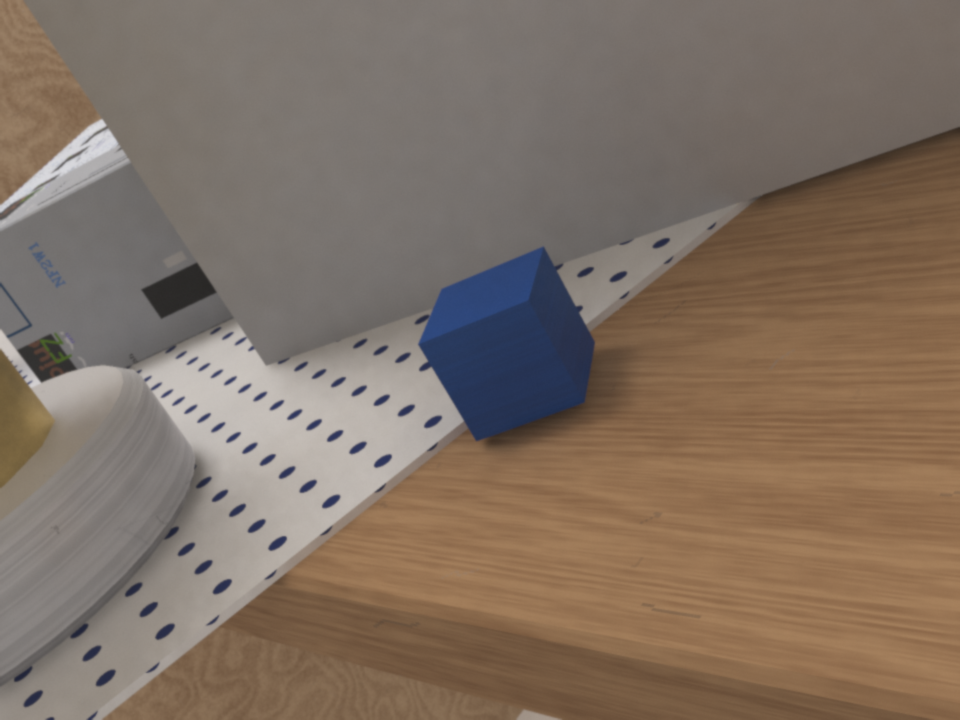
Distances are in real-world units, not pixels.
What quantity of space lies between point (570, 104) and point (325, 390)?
112 millimetres

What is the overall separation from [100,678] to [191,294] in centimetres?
22.5

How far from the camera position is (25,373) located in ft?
1.935

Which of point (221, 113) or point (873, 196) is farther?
point (221, 113)

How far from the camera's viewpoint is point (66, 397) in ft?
1.221

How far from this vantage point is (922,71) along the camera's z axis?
30.6 cm

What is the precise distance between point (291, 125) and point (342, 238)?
38 mm

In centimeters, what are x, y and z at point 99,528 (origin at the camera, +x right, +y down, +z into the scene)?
(-9.7, 4.3, 31.7)

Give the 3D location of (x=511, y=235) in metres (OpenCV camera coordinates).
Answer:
(0.009, -0.037, 0.366)

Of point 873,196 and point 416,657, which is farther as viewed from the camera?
point 873,196

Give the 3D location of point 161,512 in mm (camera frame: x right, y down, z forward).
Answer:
(-86, 41, 335)

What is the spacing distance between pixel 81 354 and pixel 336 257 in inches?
6.64

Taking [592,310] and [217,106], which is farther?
[217,106]

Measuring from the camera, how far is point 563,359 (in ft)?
0.925

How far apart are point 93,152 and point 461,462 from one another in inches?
17.09

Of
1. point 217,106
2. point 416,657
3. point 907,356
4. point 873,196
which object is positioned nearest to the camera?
point 907,356

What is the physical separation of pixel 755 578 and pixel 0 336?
58.6cm

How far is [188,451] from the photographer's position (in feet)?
1.196

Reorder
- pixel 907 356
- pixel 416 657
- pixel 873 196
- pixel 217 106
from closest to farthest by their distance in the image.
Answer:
1. pixel 907 356
2. pixel 416 657
3. pixel 873 196
4. pixel 217 106

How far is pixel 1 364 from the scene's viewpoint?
0.343 m

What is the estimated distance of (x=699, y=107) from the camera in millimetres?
328

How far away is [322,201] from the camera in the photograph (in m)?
0.379

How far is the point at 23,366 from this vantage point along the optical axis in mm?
605
